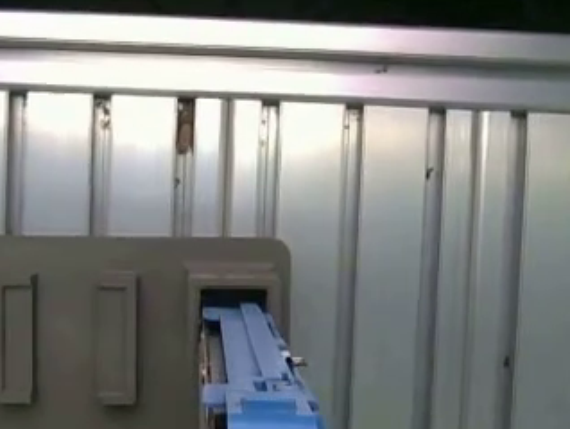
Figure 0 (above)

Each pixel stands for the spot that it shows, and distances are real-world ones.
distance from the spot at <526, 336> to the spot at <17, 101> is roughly 270 mm
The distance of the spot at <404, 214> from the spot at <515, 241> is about 56 mm.
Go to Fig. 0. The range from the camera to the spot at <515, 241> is 355 mm.
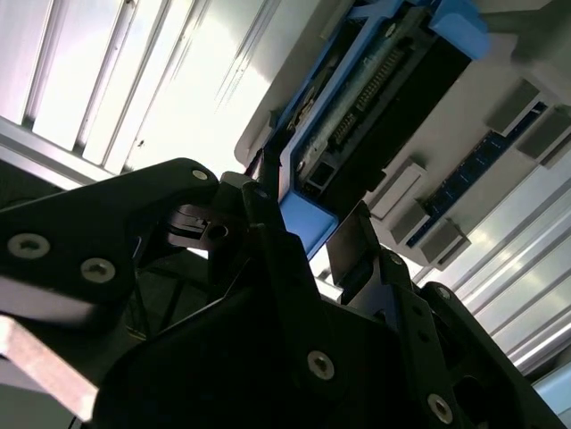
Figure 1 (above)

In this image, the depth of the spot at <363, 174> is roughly 123 mm.
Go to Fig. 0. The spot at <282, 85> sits 339 mm from the camera.
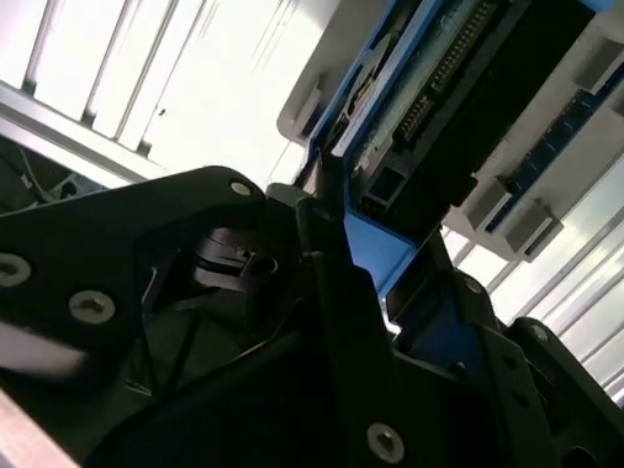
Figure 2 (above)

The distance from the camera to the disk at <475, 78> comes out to 107 mm.
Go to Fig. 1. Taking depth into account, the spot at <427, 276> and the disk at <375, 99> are 271 mm apart.
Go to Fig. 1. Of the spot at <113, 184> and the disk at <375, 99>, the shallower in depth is the spot at <113, 184>.
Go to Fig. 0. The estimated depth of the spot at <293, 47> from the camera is 338 mm.
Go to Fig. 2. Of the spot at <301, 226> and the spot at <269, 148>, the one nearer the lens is the spot at <301, 226>.
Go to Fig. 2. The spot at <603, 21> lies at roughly 279 mm from the camera.
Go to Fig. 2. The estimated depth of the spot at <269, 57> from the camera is 309 mm.
